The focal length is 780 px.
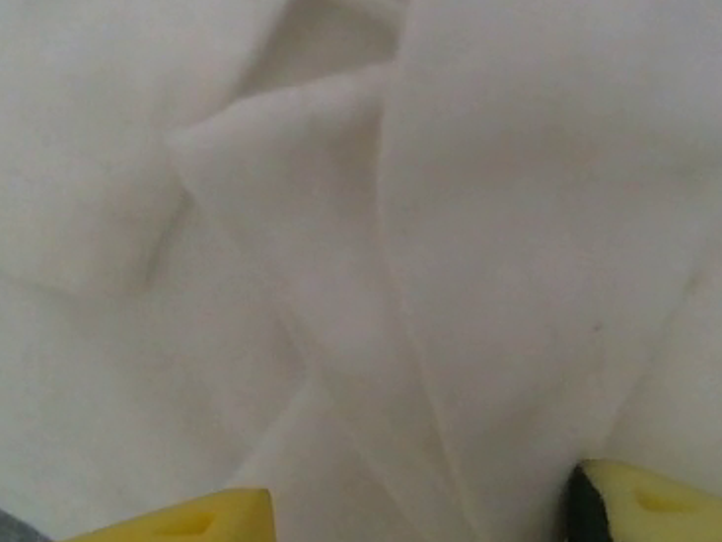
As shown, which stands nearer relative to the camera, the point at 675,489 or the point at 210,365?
the point at 675,489

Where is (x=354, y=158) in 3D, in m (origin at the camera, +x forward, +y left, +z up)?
(0.096, 0.001, 0.014)

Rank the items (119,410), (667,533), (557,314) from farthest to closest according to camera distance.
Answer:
1. (119,410)
2. (557,314)
3. (667,533)

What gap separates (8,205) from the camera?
0.379ft

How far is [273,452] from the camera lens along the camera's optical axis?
0.373ft

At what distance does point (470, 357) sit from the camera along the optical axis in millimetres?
98

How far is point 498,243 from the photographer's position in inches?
3.70

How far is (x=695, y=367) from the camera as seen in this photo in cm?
9.7

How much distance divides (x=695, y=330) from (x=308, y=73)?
59 millimetres

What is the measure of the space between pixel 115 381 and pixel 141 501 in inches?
0.80

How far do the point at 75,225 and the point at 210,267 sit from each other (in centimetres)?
2.1

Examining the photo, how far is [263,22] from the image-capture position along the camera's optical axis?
99mm

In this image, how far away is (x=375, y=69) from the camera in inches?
3.58

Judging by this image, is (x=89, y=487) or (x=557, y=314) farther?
(x=89, y=487)

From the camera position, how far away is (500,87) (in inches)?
3.36

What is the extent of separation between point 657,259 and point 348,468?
5.1 centimetres

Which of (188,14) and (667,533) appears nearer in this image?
(667,533)

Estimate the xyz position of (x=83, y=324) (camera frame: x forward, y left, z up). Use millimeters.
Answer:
(119, 41, -8)

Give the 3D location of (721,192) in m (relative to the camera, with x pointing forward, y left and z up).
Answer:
(0.091, -0.044, 0.009)

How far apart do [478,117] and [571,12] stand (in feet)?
0.050

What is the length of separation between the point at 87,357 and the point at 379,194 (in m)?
0.056

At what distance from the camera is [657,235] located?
9.3 centimetres

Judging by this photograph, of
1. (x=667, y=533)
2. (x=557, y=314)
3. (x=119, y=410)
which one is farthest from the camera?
(x=119, y=410)
